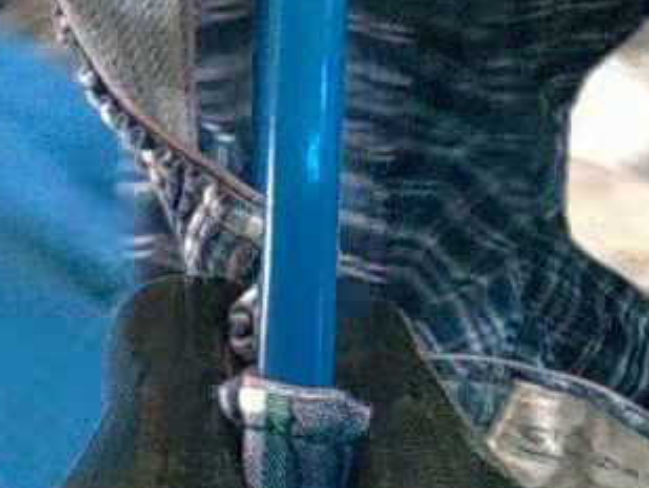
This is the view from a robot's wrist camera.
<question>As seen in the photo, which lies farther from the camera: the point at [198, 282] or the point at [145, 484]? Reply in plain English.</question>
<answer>I'd go with the point at [198, 282].</answer>
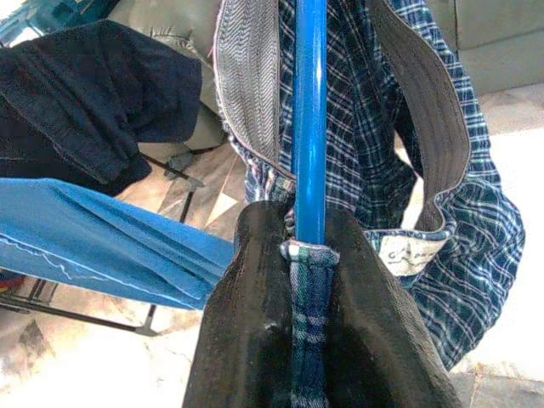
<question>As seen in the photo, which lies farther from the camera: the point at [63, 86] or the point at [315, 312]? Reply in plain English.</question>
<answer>I'd go with the point at [63, 86].</answer>
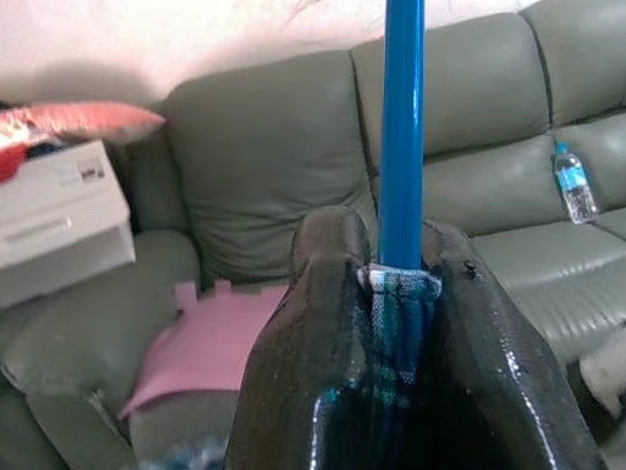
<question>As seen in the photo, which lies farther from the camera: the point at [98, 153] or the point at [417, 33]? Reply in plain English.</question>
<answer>I'd go with the point at [98, 153].</answer>
